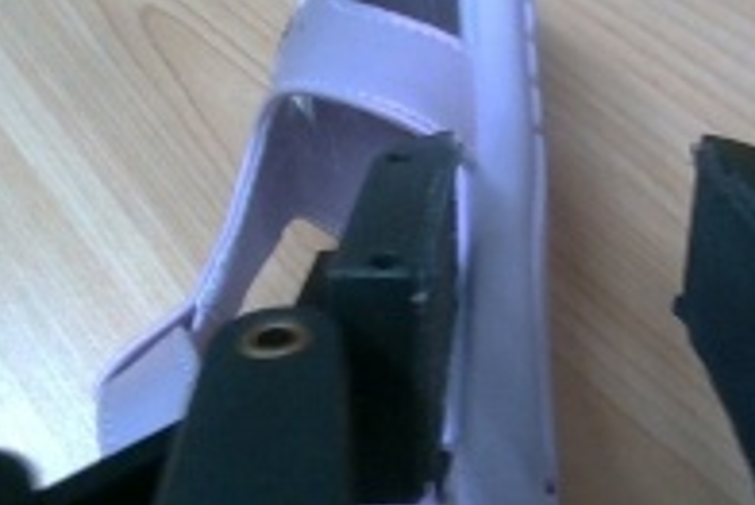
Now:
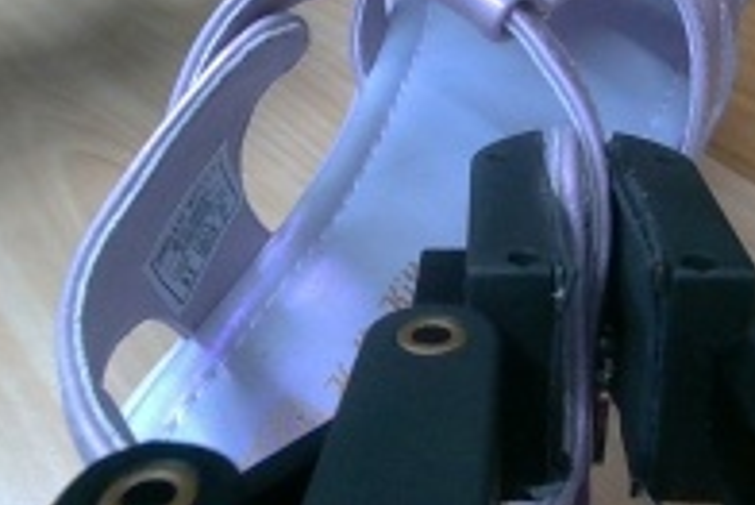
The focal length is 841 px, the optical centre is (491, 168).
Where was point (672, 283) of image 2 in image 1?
on the gripper
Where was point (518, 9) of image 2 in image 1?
out of view
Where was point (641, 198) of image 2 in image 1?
on the gripper
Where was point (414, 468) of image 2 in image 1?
on the gripper
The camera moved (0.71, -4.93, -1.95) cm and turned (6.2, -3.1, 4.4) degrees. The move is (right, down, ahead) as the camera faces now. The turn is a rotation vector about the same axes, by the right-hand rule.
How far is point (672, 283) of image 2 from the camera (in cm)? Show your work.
In image 1: it moves with the camera, so can't triangulate
Estimated depth ≈ 7.6 cm
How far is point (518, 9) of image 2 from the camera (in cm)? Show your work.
In image 1: out of view, so can't triangulate
Estimated depth ≈ 10.6 cm
